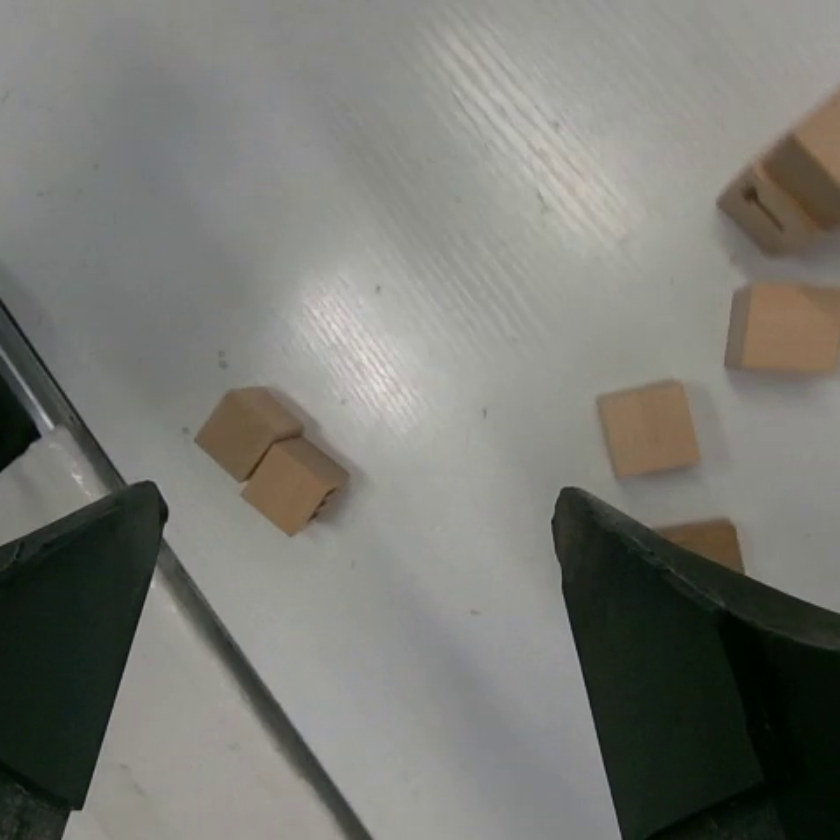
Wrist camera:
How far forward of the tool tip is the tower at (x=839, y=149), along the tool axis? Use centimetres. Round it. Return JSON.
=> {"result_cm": 9}
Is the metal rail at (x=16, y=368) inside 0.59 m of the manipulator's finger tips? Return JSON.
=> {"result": true}
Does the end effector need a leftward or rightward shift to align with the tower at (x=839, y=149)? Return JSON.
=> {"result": "right"}
